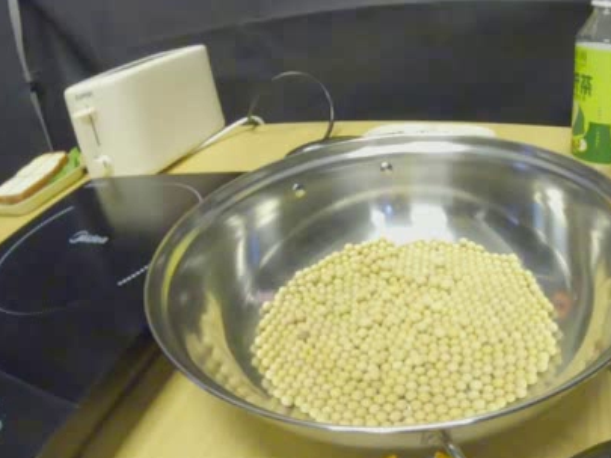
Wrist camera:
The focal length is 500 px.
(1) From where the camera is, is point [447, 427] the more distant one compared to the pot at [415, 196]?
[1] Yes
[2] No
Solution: 2
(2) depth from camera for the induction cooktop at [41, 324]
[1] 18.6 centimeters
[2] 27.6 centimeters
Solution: 2
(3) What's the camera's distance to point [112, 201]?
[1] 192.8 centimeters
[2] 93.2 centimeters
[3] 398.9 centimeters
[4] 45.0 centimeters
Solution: 4
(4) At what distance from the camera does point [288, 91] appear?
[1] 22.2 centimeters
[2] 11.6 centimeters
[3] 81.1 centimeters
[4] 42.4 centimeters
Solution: 3
